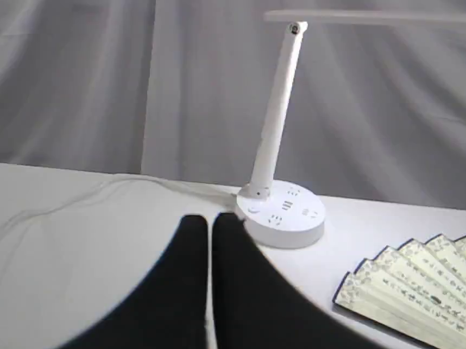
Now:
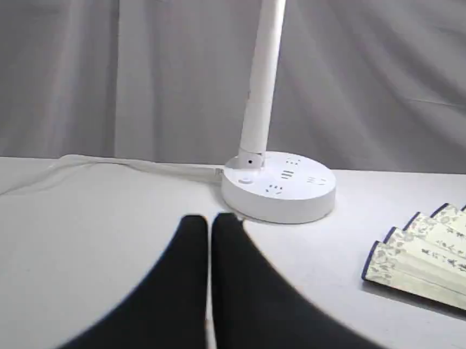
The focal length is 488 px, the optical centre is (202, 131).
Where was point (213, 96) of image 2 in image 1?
[234, 97]
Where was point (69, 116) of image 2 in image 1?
[104, 105]
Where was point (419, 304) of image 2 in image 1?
[371, 325]
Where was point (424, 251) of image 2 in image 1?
[384, 281]
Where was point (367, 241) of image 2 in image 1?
[342, 270]
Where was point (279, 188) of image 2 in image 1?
[279, 218]
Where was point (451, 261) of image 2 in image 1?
[403, 292]
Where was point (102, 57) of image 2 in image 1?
[136, 55]
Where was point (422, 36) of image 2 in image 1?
[434, 50]
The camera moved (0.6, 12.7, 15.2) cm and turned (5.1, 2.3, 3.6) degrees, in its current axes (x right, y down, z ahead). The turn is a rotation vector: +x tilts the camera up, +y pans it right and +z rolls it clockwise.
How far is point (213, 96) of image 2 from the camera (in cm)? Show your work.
Match in image 1: (234, 97)
Lens distortion: small
Without the rotation = (234, 97) rotated by (-5.1, -2.3, -3.6) degrees = (213, 139)
Shift in y = 139 − 96 = 43 px
Pixels from centre = 139 − 131 = 8 px
Depth = (focal length × move down − pixels from centre × move ahead) ÷ shift = (488 × 12.7 − 8 × 15.2) ÷ 43 = (6197.6 − 121.6) ÷ 43 = 6076 ÷ 43 = 141.3 cm
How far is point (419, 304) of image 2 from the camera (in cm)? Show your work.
Match in image 1: (371, 325)
Lens distortion: small
Without the rotation = (371, 325) rotated by (-5.1, -2.3, -3.6) degrees = (369, 363)
Shift in y = 363 − 304 = 59 px
Pixels from centre = 363 − 131 = 232 px
Depth = (focal length × move down − pixels from centre × move ahead) ÷ shift = (488 × 12.7 − 232 × 15.2) ÷ 59 = (6197.6 − 3526.4) ÷ 59 = 2671.2 ÷ 59 = 45.3 cm
